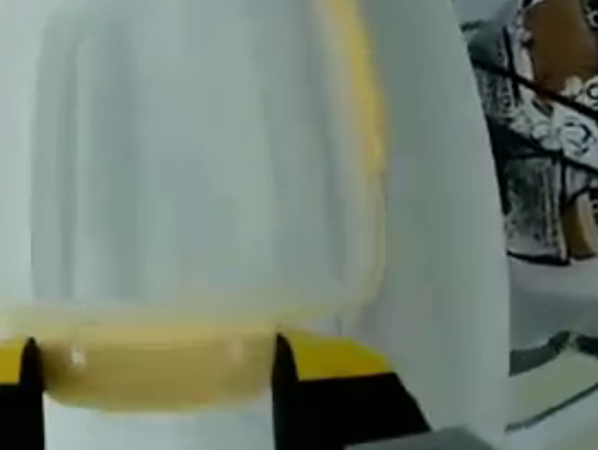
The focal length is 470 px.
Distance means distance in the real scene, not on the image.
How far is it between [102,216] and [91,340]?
0.328 ft

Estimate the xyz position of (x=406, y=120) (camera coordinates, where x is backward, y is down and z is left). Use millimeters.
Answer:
(-270, -58, -66)

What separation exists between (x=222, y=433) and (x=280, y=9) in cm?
22.3

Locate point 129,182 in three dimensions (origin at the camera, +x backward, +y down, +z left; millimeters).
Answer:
(-201, -18, 76)

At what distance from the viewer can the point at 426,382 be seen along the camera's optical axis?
0.257 metres

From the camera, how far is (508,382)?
0.895ft

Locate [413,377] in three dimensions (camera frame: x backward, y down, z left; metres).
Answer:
(-0.255, 0.088, -0.070)

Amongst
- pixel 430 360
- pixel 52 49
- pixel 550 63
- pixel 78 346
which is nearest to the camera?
pixel 78 346

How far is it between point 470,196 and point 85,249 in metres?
0.219

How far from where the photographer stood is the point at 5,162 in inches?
7.28

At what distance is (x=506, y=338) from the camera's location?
27.4 cm

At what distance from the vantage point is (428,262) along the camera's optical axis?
264 mm

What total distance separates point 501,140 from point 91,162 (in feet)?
0.997

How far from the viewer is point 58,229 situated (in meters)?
0.189

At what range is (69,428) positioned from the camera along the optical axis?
204mm

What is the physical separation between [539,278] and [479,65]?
0.611ft

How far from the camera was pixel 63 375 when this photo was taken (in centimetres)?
10.5

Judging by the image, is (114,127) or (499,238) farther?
(499,238)

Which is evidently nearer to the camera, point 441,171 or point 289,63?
point 289,63

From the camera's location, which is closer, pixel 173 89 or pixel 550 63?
pixel 173 89

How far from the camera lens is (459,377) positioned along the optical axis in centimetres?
26.3

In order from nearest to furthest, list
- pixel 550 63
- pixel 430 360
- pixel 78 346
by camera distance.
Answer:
1. pixel 78 346
2. pixel 430 360
3. pixel 550 63

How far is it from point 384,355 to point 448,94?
0.159m
